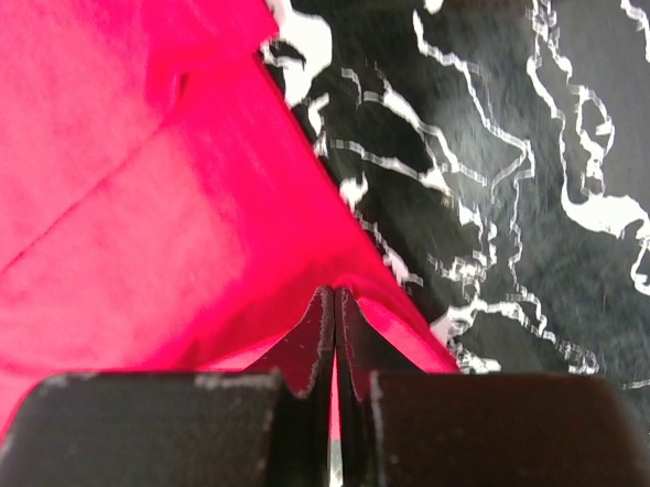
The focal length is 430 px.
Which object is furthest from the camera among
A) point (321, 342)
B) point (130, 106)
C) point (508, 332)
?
point (508, 332)

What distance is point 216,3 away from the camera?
149 millimetres

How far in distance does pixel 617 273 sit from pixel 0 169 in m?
0.269

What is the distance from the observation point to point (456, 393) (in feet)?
0.107

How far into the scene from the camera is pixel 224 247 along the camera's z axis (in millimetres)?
191

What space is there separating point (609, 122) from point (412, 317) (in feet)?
0.359

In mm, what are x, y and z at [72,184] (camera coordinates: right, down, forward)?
(-108, -25, 187)

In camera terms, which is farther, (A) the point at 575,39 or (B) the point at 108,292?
(B) the point at 108,292

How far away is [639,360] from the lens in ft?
0.644

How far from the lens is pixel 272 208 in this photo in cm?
18.1

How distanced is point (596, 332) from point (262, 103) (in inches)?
7.01

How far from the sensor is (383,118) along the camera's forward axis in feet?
0.535

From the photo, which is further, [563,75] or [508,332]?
[508,332]

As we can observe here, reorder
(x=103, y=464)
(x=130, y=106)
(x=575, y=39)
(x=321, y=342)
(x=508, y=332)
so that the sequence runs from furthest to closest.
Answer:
(x=508, y=332) → (x=130, y=106) → (x=575, y=39) → (x=321, y=342) → (x=103, y=464)

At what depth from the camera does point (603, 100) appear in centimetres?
15.1

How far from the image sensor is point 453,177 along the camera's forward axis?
170 mm

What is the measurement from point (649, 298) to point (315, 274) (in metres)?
0.147

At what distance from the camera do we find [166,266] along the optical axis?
0.201 metres

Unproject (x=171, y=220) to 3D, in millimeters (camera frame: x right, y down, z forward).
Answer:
(-67, -10, 190)

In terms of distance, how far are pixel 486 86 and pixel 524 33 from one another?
21 mm

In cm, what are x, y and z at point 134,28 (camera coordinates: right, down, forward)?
(-6.8, -7.7, 15.6)

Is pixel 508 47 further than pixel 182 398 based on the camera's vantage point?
Yes

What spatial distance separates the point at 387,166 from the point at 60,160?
0.446 feet
